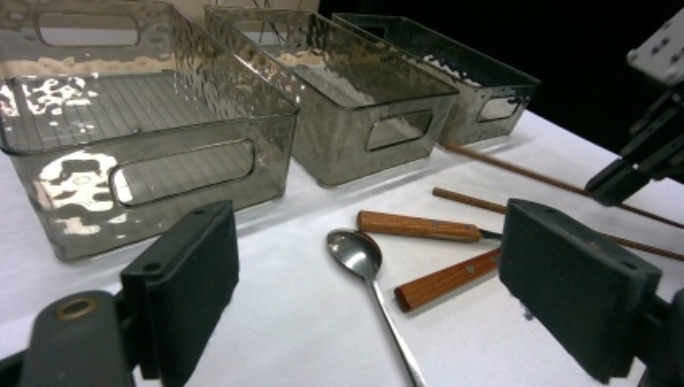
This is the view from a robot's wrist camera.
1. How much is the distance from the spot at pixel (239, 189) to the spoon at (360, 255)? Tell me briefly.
Looks like 9.6 cm.
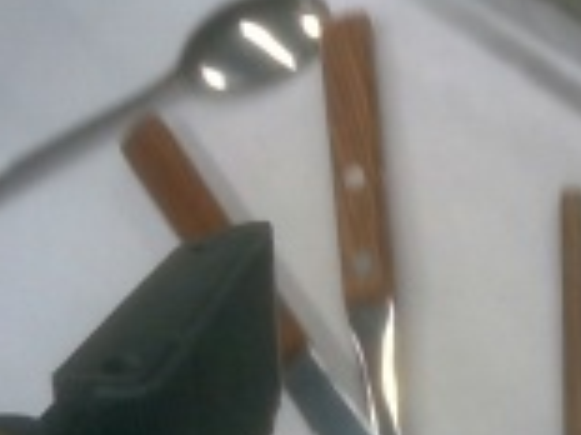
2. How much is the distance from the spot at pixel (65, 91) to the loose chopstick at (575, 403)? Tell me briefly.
Looks like 20.5 cm.
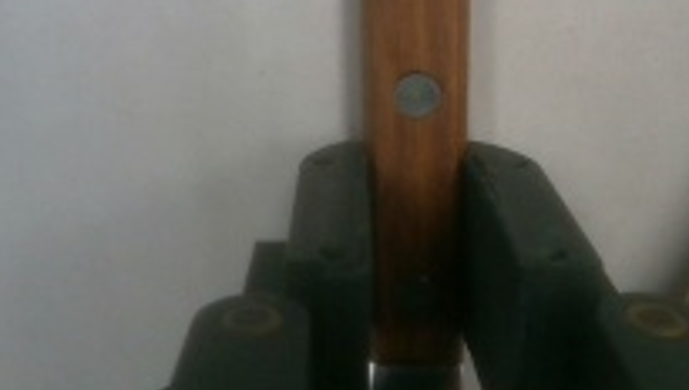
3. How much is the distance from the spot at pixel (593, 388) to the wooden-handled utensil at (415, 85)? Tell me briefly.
Looks like 3.7 cm.
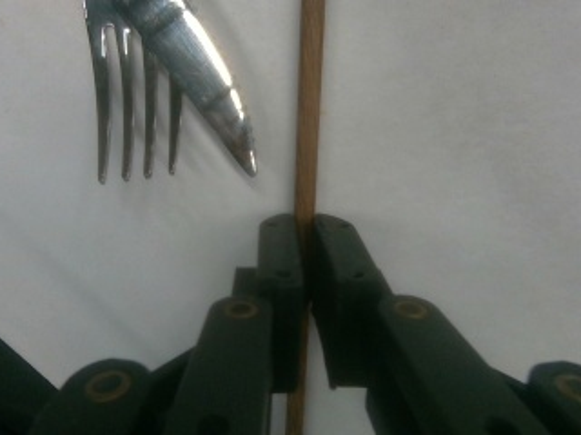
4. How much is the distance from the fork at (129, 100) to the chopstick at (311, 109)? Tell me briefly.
Looks like 4.8 cm.
